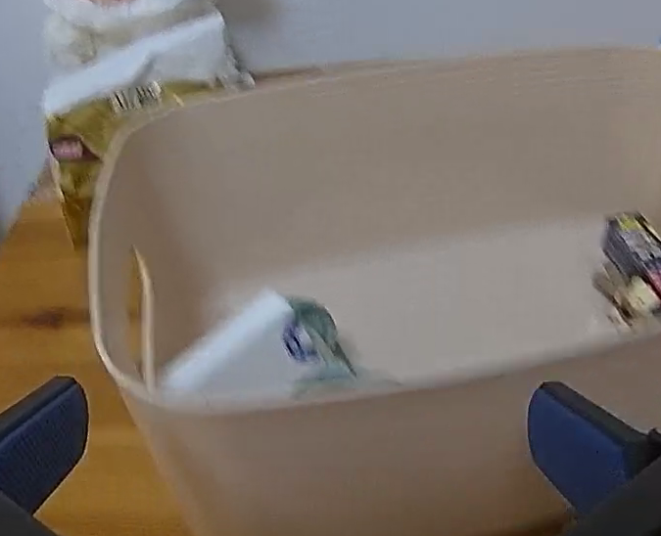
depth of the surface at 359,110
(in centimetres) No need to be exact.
That's 36 centimetres.
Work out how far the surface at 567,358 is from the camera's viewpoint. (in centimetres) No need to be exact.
The depth is 19 centimetres.
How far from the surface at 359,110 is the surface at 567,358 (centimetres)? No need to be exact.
Around 20 centimetres, point to point.
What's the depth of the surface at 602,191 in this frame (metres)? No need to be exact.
0.41 metres.
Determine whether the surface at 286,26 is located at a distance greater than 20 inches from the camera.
Yes
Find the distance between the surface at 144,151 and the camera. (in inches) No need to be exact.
Roughly 13 inches from the viewpoint.
